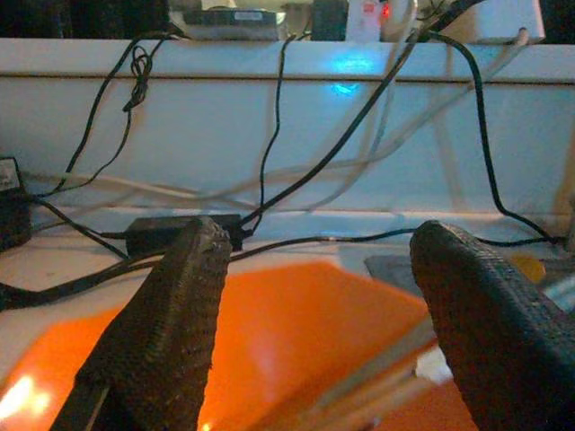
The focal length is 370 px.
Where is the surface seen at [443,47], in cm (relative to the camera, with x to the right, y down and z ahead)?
(16.8, -18.9, 39.3)

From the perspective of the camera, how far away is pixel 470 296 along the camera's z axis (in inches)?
2.85

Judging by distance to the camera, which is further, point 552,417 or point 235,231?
point 235,231

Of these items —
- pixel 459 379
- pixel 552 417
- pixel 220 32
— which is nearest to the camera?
pixel 552 417

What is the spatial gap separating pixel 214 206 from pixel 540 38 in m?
0.405

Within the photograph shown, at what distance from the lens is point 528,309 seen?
61 mm

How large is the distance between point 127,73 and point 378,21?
30.6 cm

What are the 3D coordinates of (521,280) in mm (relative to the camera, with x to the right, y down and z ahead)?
(43, 11, 67)

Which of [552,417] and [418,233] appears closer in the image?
[552,417]

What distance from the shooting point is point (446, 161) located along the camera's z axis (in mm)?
448

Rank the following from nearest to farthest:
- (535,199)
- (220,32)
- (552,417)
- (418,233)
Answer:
(552,417), (418,233), (220,32), (535,199)

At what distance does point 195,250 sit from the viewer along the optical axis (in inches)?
3.26

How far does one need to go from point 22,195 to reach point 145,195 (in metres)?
0.139

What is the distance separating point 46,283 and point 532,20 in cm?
55.4

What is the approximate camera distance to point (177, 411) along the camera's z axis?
0.064 meters

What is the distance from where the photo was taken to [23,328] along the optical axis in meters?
0.284

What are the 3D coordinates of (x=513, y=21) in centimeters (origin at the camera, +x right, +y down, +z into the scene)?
(23.0, -20.4, 36.9)

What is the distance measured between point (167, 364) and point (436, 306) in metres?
0.063

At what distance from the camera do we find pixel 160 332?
0.202 feet

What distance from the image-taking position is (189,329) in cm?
6.9

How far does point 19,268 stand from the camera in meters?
0.381

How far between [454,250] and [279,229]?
0.387 meters
